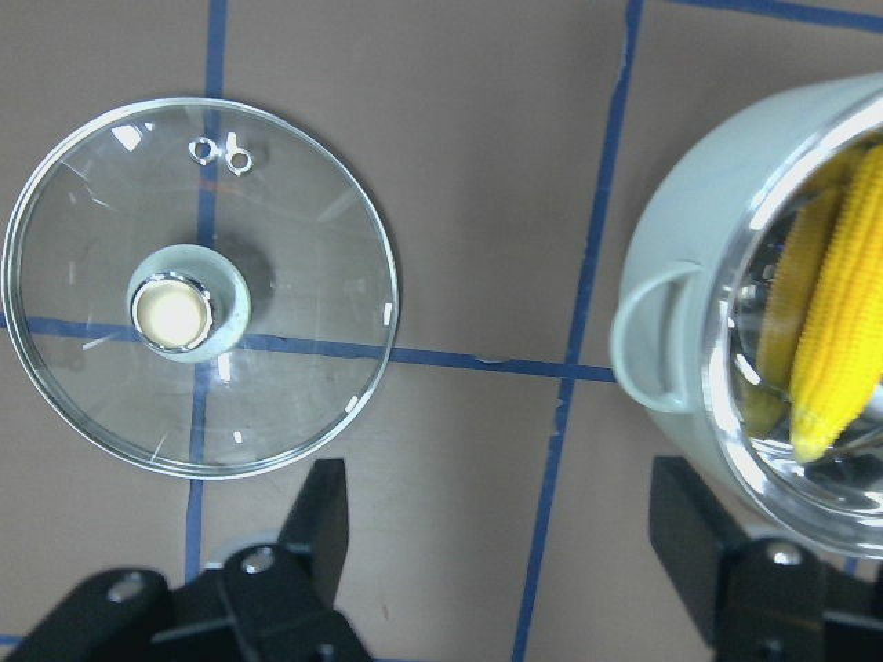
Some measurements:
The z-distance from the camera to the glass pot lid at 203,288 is 0.351 meters.
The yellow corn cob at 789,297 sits 0.382 meters from the camera.
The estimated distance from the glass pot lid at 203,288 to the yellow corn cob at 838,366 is 0.345 meters.
